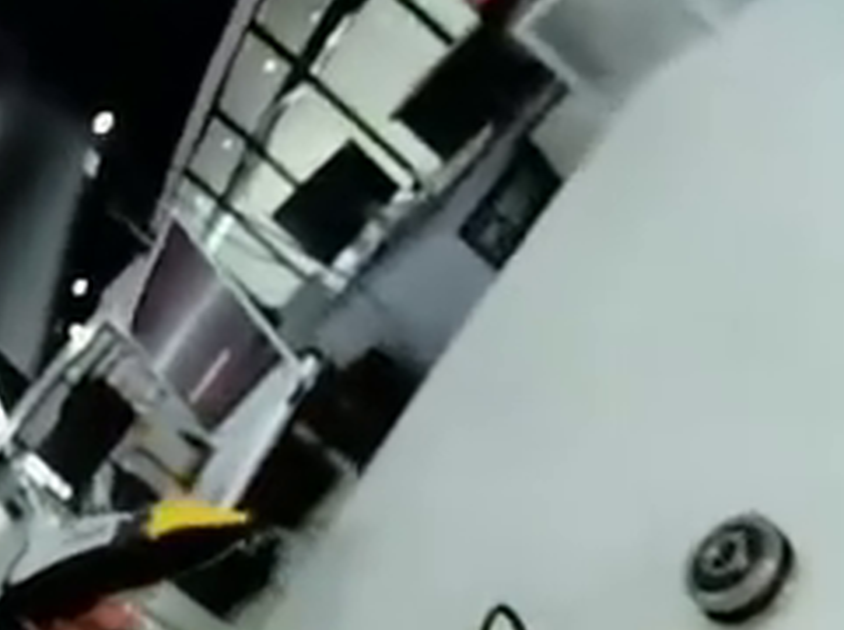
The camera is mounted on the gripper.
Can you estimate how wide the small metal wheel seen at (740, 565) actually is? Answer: Approximately 4.1 cm.
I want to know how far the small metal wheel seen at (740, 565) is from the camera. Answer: Around 25.3 cm.
